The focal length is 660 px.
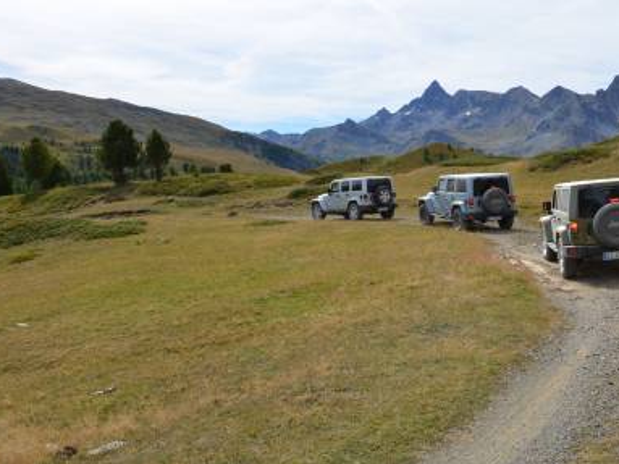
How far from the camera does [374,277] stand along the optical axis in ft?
70.0

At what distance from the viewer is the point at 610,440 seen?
8000 mm

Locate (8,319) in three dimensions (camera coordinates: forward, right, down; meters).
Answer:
(23.00, -9.92, 2.87)

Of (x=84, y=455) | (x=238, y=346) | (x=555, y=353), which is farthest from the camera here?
(x=238, y=346)

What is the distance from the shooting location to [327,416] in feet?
31.9

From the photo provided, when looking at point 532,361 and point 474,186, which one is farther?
point 474,186

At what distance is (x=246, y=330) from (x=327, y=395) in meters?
6.41

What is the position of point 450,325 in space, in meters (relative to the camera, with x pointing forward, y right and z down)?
(14.18, 3.04, 2.02)

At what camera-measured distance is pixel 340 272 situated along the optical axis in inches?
920

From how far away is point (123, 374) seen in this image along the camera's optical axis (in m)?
14.7

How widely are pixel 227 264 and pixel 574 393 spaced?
20786mm

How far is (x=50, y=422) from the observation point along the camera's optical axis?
1207 centimetres

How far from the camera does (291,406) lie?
34.1 ft

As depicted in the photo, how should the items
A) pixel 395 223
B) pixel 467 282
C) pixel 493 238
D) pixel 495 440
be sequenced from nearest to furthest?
pixel 495 440
pixel 467 282
pixel 493 238
pixel 395 223

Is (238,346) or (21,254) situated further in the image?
(21,254)

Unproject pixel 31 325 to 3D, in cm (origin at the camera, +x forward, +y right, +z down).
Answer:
(2166, -866, 292)

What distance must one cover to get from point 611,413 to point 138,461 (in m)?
6.44

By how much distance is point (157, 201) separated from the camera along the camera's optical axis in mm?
78821

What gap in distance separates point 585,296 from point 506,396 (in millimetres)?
7677

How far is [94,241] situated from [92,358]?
97.0 ft

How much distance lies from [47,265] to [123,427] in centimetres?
2821

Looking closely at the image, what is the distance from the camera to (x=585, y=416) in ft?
29.1

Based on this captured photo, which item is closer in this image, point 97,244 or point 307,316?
point 307,316
